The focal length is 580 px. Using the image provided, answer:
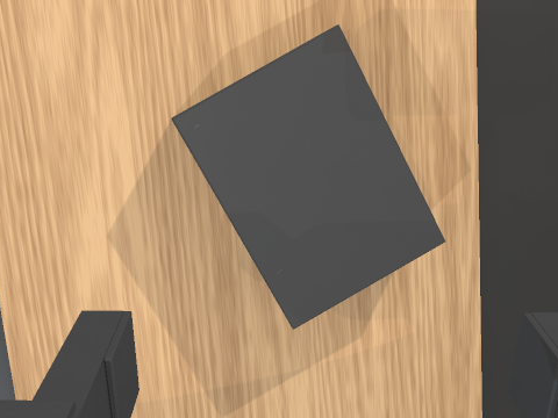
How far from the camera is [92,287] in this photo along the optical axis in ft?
0.84

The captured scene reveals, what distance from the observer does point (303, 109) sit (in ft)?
0.74

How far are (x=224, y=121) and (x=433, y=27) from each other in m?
0.11

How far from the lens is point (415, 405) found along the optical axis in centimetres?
29.3

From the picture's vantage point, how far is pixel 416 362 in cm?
28.9

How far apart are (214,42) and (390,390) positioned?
0.18m

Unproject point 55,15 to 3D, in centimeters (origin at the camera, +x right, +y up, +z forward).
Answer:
(-9.2, 7.9, 23.6)

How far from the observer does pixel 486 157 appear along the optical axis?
280 millimetres

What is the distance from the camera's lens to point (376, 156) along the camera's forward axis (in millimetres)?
234

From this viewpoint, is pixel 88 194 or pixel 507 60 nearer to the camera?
pixel 88 194

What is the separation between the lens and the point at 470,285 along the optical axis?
0.29 m

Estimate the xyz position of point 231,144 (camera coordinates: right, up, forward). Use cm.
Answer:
(-1.8, 2.5, 22.4)

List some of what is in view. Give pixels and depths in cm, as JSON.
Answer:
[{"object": "box", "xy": [310, 177], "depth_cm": 23.1}]

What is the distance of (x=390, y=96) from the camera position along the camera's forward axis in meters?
0.27

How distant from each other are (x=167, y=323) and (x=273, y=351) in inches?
2.03
